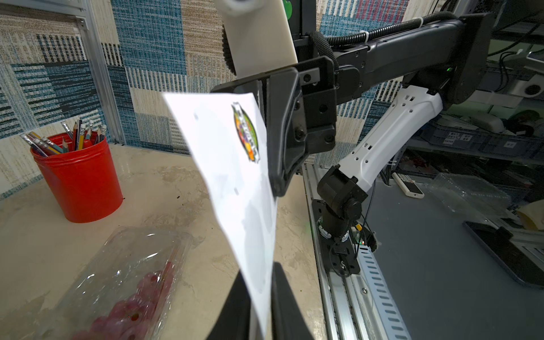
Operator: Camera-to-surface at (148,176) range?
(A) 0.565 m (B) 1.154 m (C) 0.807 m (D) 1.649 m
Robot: A
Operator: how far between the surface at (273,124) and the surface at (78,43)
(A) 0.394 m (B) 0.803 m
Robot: B
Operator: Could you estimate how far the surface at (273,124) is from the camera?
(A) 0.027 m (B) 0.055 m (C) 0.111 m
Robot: C
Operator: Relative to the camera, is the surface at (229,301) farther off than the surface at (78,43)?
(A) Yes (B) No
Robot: B
